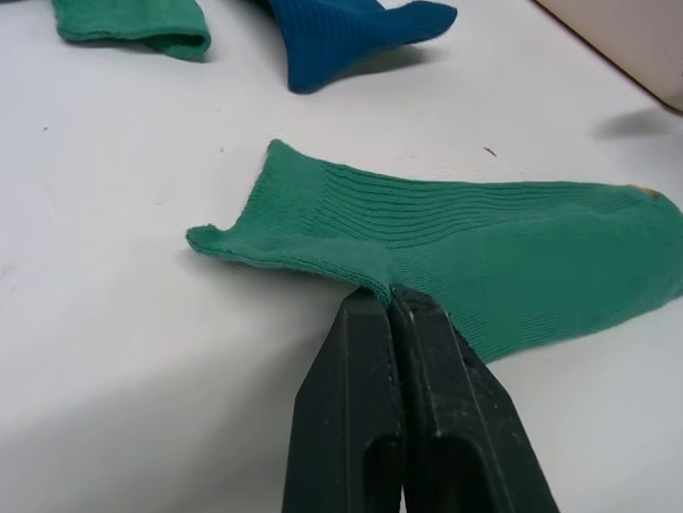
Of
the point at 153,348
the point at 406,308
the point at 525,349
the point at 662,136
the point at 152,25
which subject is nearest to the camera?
the point at 406,308

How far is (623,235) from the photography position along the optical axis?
0.169m

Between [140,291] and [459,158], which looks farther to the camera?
[459,158]

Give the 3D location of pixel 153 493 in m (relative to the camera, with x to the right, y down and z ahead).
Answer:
(-0.041, 0.052, 0.096)

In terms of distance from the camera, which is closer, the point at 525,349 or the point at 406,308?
the point at 406,308

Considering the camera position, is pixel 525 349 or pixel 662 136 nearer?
pixel 525 349

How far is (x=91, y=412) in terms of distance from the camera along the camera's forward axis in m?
0.102

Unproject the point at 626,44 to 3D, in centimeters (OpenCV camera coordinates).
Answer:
(20.3, -15.1, 30.9)

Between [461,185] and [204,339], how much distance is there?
0.108 metres

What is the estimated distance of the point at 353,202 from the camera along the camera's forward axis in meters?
0.146

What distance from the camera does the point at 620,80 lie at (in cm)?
31.5

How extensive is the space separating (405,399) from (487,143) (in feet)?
0.573

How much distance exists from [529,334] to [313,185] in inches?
3.29

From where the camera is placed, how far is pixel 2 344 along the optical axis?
105 millimetres

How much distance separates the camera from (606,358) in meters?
0.152

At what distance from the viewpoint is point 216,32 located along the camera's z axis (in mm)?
198

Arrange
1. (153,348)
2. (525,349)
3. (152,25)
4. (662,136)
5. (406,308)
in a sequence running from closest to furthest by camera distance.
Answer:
(406,308)
(153,348)
(525,349)
(152,25)
(662,136)

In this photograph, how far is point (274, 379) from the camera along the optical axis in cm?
11.5

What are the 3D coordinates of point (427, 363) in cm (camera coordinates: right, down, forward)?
(1.3, 1.6, 6.6)

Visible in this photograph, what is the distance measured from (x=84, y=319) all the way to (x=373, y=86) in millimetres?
160

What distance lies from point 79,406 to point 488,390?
0.092m

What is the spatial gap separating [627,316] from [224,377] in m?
0.145

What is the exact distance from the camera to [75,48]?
167 millimetres
